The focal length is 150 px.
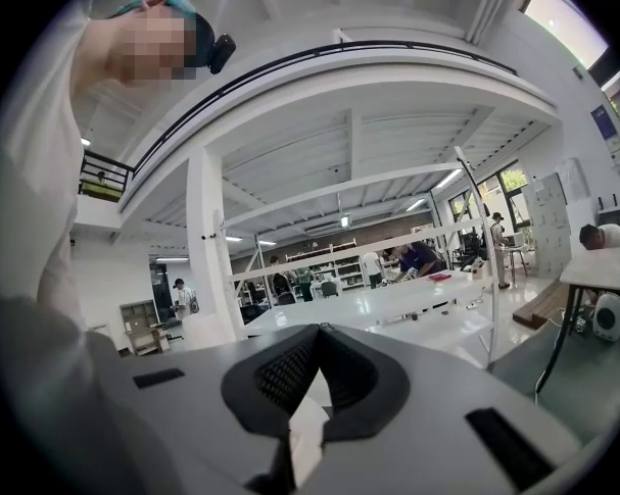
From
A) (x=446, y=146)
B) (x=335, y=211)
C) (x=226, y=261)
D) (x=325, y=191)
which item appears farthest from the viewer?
(x=446, y=146)

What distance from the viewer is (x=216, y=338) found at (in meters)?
0.383

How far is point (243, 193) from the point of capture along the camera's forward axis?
8.417 ft

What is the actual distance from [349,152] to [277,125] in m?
1.149

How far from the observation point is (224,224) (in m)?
1.131

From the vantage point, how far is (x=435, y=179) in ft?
3.252

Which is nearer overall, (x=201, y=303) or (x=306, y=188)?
(x=201, y=303)

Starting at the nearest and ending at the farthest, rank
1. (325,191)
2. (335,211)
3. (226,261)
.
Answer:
(325,191) → (226,261) → (335,211)

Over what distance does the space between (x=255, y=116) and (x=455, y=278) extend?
2101 millimetres

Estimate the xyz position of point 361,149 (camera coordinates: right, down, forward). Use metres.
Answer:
(0.753, -1.484, 2.024)

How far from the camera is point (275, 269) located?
1001 mm

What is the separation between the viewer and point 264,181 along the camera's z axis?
2.425 metres

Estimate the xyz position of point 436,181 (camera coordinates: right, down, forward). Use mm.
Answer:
(1099, -589, 1044)

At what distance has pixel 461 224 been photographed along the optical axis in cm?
74.0

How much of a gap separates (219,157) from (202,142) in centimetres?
22.3

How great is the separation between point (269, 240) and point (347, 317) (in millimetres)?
4106

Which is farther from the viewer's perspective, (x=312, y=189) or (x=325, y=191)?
(x=312, y=189)

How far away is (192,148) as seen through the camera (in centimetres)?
118.2

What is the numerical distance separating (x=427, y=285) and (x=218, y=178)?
208.6 centimetres

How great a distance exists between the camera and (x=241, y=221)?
1118 mm

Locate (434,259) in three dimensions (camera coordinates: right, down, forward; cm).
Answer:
(136.5, 13.3, 139.7)

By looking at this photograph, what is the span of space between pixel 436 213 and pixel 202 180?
2.202m

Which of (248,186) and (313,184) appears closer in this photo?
(248,186)
